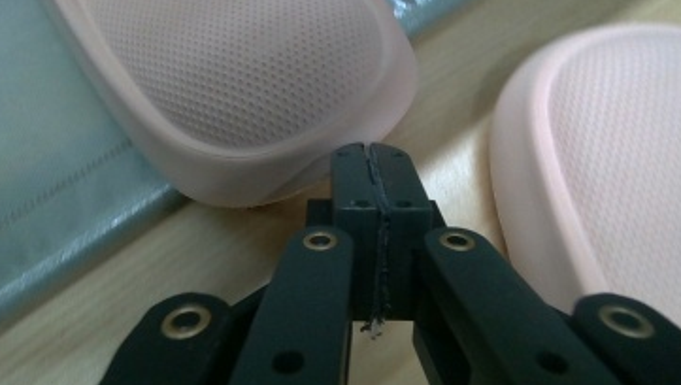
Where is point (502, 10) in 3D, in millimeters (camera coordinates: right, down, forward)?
(65, -73, 162)

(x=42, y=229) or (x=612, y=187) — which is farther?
(x=42, y=229)

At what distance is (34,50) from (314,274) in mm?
164

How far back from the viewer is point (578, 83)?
11.5 cm

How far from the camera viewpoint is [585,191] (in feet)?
0.342

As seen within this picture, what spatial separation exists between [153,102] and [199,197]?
29 millimetres

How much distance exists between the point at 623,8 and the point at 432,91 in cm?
8.8

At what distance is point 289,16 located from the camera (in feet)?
0.382

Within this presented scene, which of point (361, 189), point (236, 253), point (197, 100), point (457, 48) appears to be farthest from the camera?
point (457, 48)

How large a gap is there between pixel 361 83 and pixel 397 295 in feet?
0.190

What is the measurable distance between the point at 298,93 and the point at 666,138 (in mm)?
99

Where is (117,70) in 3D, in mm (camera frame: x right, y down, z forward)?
(-64, -35, 116)

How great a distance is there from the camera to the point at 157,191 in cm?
13.3

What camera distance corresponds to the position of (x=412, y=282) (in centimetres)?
8.2

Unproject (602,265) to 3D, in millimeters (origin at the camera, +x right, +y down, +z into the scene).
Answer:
(62, 17, 97)

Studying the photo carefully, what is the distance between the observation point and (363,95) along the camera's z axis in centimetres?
10.5

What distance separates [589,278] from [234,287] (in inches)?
3.80

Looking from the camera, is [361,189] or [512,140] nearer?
[361,189]

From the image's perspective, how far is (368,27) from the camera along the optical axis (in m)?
0.117

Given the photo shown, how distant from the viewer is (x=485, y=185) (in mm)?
136

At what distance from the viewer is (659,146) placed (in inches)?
4.24

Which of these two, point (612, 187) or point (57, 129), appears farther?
point (57, 129)

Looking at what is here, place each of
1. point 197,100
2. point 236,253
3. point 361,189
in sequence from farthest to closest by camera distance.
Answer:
1. point 236,253
2. point 197,100
3. point 361,189
